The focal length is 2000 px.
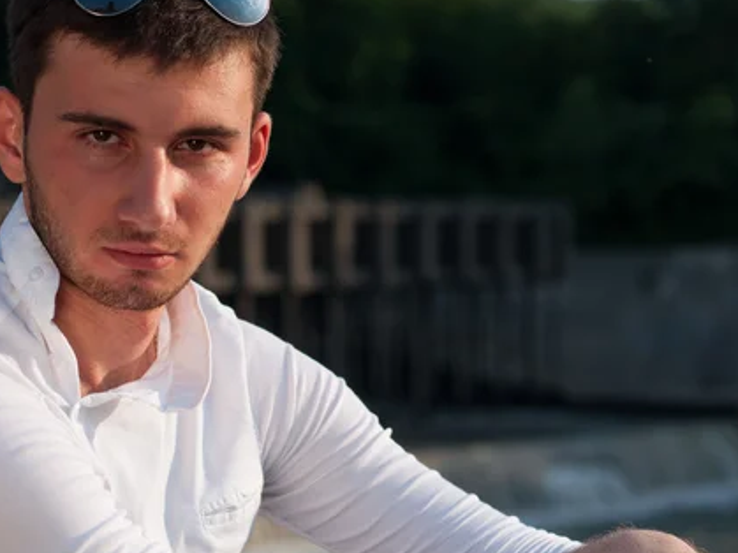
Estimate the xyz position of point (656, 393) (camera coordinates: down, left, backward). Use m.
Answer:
(1.44, -3.54, -24.71)

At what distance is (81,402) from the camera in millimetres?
2086

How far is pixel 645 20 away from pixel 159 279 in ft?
91.2

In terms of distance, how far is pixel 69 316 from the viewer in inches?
85.5

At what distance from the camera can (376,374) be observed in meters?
21.4

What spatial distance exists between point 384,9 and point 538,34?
2.45 m

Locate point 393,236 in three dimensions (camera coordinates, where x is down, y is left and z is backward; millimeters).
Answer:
(-376, -234, -18930)

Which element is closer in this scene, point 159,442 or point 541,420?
point 159,442

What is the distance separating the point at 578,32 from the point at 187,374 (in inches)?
1129

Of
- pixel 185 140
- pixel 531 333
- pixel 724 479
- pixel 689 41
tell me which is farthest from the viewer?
pixel 689 41

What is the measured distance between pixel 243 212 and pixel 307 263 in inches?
51.5

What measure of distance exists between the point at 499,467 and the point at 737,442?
4121 millimetres

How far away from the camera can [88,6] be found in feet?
6.65

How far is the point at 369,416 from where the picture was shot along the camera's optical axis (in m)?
2.47

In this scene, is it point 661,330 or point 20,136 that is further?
point 661,330

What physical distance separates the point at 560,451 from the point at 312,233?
10.5 feet

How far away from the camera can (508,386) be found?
22867 millimetres

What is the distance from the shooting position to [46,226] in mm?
2135

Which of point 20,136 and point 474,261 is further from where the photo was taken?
point 474,261

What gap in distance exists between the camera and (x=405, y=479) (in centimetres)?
245

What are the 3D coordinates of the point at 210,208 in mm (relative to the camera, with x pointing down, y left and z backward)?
(-73, 171, -2150)

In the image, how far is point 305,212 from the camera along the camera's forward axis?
1744 centimetres

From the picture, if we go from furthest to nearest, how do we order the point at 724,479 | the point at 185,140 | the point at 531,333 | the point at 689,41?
1. the point at 689,41
2. the point at 531,333
3. the point at 724,479
4. the point at 185,140
